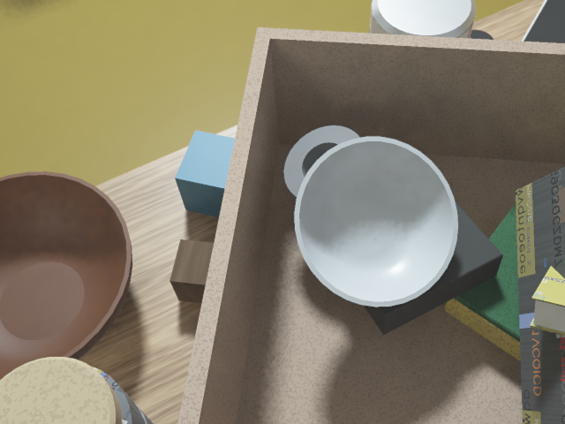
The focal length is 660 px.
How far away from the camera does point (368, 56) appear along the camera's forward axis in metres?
0.446

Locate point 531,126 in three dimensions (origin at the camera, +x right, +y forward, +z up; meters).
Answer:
(0.185, 0.486, 0.063)

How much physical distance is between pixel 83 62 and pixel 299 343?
1222 millimetres

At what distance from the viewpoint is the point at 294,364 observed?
0.446 metres

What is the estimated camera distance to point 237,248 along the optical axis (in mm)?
381

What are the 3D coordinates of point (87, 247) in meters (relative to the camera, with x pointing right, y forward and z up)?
(-0.145, 0.493, -0.027)

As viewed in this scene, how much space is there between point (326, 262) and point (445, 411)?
127 millimetres

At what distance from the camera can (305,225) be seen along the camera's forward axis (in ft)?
1.305

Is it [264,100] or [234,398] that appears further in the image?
[264,100]

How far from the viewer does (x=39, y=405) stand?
11.62 inches

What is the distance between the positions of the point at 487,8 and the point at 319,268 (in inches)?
52.04

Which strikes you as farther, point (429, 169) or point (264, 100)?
point (264, 100)

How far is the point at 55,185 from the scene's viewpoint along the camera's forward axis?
0.483 metres

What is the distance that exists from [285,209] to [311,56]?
0.398 feet

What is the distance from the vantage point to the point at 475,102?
47.1cm

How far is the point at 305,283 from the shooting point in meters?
0.477

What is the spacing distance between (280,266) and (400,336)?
0.329ft

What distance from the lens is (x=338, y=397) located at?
0.433m

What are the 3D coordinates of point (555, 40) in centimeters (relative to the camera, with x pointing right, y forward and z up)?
(24.2, 58.0, 15.2)

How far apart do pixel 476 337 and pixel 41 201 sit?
1.076ft
